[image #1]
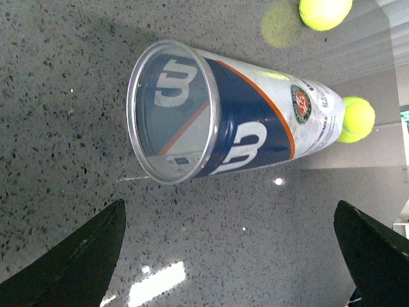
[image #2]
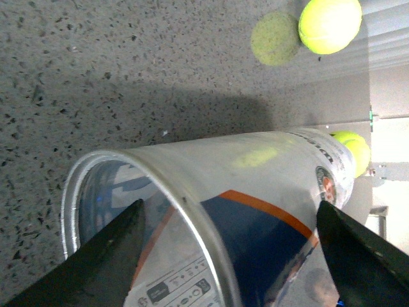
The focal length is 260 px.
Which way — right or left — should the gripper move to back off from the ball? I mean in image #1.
left
